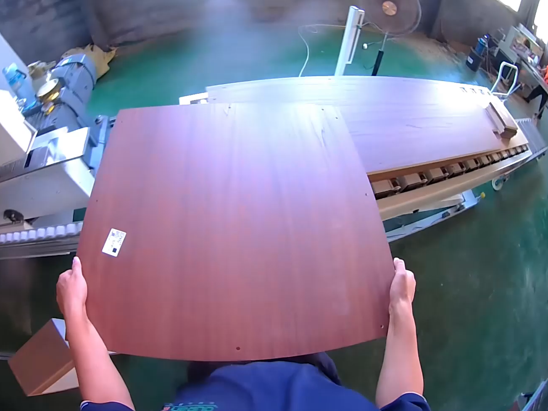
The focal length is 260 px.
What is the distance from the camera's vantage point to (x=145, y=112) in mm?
692

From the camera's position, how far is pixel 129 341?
39.2 cm

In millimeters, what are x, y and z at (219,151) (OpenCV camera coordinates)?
(-141, -142, 654)

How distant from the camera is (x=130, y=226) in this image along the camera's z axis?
0.509m

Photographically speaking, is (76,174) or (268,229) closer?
(268,229)

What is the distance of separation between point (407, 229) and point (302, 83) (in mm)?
1298

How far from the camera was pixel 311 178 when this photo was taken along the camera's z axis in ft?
2.132

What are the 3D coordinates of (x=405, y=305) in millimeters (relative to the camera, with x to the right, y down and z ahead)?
(279, 205, 454)

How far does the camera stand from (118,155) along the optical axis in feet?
1.984

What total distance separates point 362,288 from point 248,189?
0.350m

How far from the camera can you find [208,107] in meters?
0.729

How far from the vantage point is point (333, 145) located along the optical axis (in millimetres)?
724

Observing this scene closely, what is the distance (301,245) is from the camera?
0.553 meters

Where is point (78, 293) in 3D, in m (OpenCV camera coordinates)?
(-0.368, 0.186, 0.376)

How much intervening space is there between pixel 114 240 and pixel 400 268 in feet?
2.039

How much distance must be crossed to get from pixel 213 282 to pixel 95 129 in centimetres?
107.9

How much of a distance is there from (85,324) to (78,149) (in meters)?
0.905

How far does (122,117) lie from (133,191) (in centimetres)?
29.7

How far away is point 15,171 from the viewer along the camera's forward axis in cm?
55.8

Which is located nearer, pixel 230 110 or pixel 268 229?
pixel 268 229
